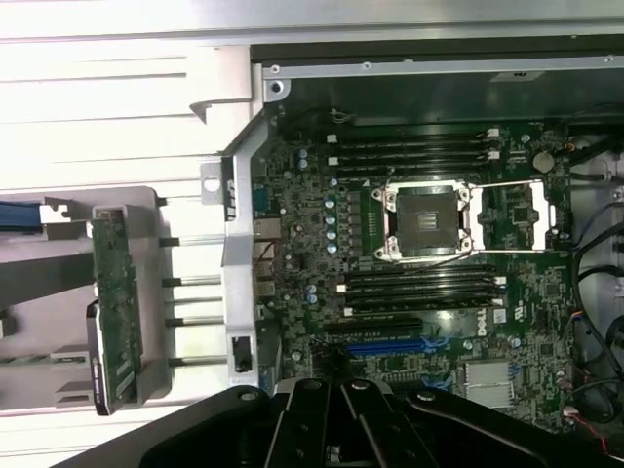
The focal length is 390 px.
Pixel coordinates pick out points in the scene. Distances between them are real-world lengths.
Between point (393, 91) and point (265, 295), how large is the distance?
199mm

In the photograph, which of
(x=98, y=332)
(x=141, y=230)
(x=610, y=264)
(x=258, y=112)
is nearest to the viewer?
(x=258, y=112)

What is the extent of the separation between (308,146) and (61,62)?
25.4cm

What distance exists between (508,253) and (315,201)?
0.191 metres

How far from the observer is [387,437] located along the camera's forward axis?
0.080 m

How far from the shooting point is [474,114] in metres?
0.337

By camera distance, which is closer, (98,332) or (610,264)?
(98,332)

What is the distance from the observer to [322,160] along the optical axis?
0.355m

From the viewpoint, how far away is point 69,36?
0.367 metres

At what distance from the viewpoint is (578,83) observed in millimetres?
254

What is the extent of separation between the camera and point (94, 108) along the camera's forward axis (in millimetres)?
369

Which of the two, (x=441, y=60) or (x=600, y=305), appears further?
(x=600, y=305)

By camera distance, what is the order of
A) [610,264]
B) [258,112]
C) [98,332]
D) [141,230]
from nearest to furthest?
[258,112] → [98,332] → [141,230] → [610,264]

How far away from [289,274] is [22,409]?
29.1 centimetres

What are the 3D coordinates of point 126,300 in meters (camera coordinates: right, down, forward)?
(-0.160, 0.054, 0.331)

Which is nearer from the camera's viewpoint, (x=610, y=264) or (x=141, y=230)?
(x=141, y=230)

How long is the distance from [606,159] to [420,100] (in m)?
0.239

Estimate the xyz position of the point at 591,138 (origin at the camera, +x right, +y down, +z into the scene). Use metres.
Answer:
(0.281, -0.100, 0.380)

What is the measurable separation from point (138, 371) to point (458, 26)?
44.3cm

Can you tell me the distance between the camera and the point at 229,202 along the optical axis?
0.733 ft

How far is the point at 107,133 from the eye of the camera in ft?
1.215

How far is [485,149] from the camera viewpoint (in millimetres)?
356

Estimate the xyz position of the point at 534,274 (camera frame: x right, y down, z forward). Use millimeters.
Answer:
(216, 35, 368)
